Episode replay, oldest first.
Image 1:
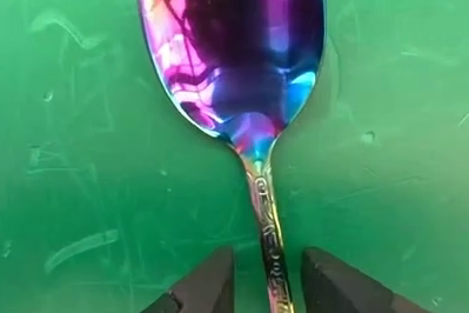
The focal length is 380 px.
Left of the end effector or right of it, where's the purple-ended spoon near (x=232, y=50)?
Left
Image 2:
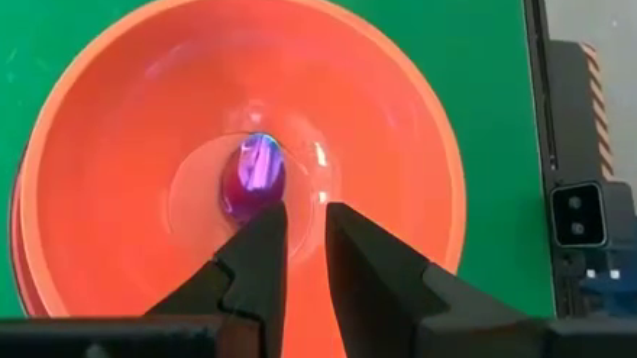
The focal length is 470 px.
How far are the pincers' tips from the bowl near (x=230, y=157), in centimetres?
24.1 centimetres
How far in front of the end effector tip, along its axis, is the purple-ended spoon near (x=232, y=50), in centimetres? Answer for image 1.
0.6 centimetres
